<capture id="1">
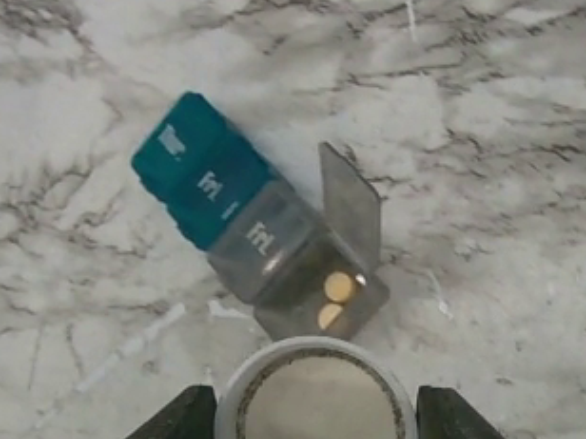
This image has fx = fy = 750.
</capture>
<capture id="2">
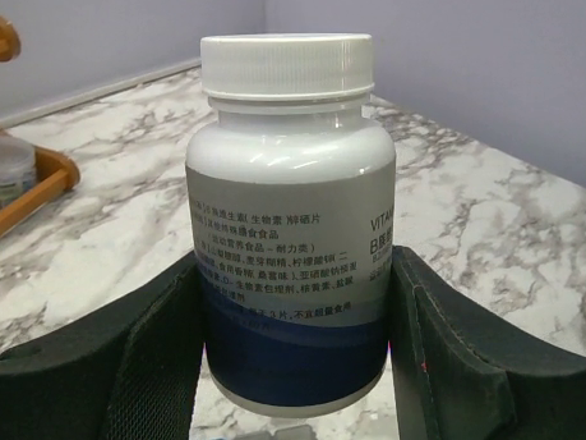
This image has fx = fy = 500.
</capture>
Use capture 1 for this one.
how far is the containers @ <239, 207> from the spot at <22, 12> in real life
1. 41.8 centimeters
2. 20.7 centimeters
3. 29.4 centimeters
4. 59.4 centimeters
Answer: 2.
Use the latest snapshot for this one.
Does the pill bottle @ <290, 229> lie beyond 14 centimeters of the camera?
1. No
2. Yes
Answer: 1.
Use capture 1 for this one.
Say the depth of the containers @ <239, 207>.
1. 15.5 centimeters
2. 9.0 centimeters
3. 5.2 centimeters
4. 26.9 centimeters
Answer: 4.
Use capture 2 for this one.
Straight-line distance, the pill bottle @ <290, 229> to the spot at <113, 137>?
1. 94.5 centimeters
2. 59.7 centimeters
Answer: 2.
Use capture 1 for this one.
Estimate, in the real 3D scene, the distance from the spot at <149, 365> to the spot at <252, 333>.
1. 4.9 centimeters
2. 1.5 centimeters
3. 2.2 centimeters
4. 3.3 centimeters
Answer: 1.
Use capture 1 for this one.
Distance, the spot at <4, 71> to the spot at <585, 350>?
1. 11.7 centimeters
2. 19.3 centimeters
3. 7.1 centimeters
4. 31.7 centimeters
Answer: 4.
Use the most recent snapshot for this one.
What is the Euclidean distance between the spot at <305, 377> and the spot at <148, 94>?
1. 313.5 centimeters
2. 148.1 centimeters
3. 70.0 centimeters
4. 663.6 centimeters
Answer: 3.
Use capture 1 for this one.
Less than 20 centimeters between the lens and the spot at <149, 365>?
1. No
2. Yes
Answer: 1.
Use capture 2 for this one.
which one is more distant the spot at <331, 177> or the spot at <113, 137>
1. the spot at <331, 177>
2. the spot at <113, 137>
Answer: 2.
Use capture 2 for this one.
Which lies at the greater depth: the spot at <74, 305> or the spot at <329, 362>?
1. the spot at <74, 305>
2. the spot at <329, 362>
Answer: 1.
